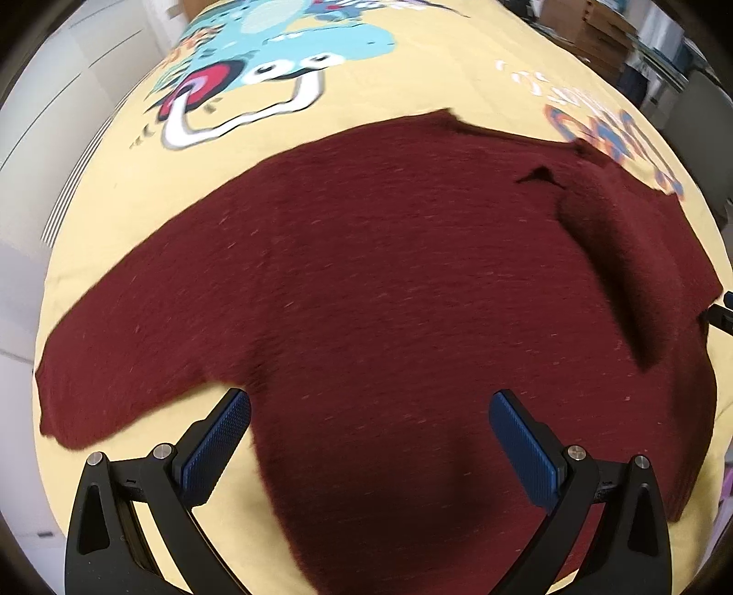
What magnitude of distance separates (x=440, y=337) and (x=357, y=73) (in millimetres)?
358

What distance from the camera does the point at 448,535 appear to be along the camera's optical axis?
13.0cm

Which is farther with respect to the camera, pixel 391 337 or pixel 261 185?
pixel 261 185

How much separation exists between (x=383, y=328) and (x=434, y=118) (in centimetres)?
20.0

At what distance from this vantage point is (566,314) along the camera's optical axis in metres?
0.168

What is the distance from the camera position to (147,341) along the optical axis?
17.0 centimetres

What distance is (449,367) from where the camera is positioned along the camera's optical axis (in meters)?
0.162

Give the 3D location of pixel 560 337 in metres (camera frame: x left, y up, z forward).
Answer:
(-0.133, -0.019, 0.164)

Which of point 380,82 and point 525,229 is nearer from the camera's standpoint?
point 525,229

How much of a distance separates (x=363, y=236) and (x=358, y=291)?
0.128 feet

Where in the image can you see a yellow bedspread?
[109,192]

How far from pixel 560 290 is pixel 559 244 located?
4.0cm

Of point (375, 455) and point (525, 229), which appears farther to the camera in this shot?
point (525, 229)

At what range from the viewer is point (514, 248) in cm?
18.2

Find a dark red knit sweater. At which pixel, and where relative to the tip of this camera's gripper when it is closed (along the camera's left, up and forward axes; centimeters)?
(366, 293), offset (0.1, 4.5, 4.4)

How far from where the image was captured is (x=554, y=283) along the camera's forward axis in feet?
0.572

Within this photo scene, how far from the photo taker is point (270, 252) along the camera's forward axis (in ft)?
0.598

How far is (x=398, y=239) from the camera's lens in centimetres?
18.5

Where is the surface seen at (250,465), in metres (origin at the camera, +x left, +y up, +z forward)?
(0.077, -0.103, 0.153)
